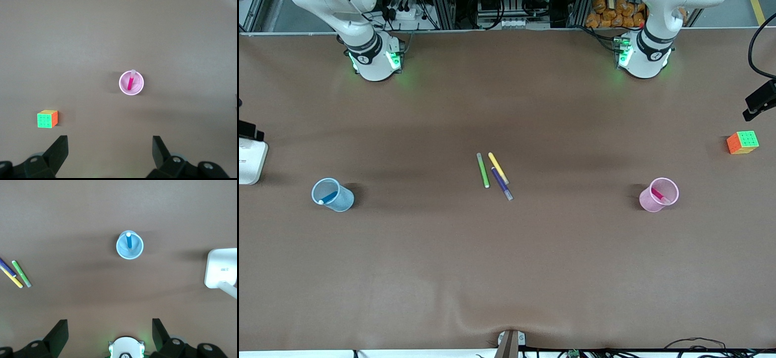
> Is the pink marker at (129, 82) at a distance of less than 8.6 inches from the tips of the gripper fingers? Return a boolean.
false
> What's the approach distance from the fingertips to the pink cup at (137, 89)? Roughly is fine.
16 inches forward.
> What lateral and vertical jog brings the TCP onto the line toward the pink cup at (137, 89)? Roughly is fine.
I'd say 3 inches to the right and 1 inch up.
